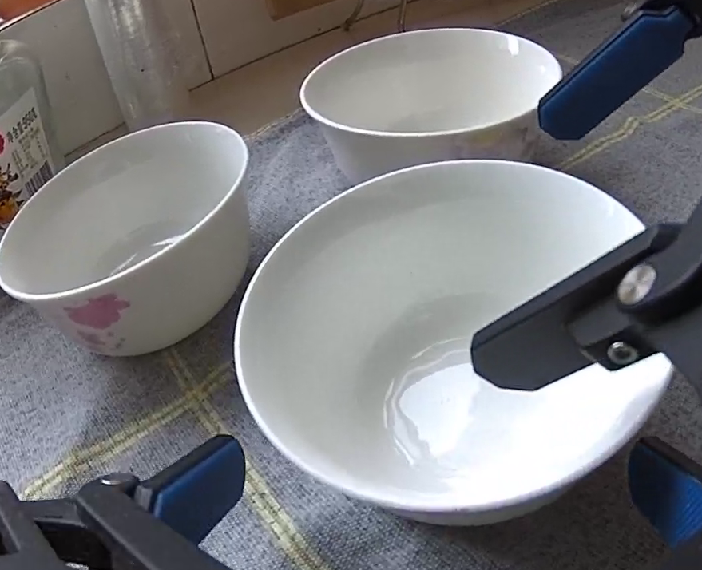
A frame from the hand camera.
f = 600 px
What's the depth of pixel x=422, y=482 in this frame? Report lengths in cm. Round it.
It's 16 centimeters away.

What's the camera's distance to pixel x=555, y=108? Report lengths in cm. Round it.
It's roughly 17 centimeters from the lens.

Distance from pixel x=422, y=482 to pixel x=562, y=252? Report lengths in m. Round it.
Close to 0.08 meters.

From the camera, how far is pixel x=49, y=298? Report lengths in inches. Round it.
About 7 inches from the camera.

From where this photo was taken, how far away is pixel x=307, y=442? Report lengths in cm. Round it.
14 centimeters, roughly.

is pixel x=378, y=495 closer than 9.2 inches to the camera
Yes

